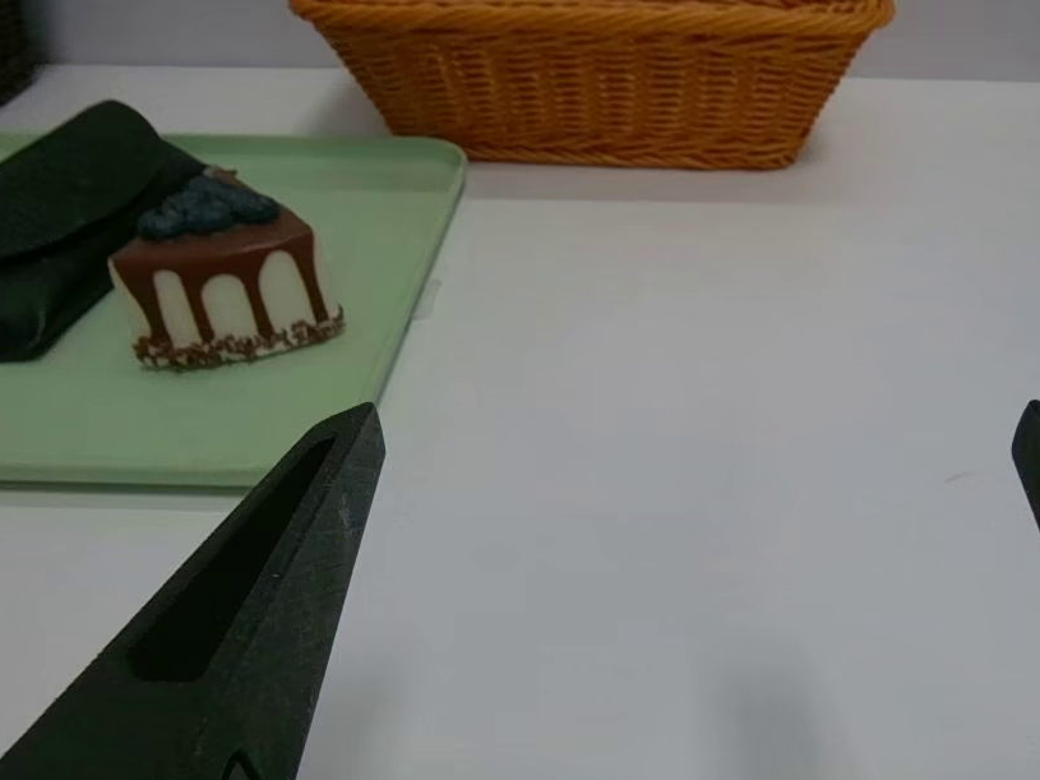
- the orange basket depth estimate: 407mm.
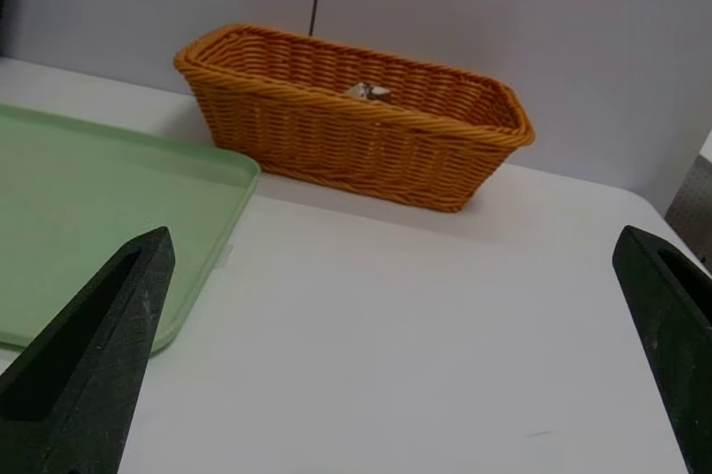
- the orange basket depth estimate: 457mm.
